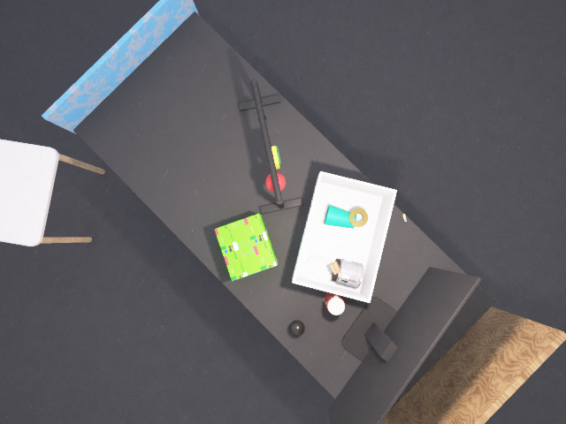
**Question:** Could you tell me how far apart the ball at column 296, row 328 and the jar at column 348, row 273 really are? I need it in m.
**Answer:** Somewhere around 0.27 metres.

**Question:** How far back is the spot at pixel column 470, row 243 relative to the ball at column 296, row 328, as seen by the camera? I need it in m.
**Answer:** My estimate is 0.70 metres.

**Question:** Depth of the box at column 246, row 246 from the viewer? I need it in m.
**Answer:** The box at column 246, row 246 sits about 1.38 metres away.

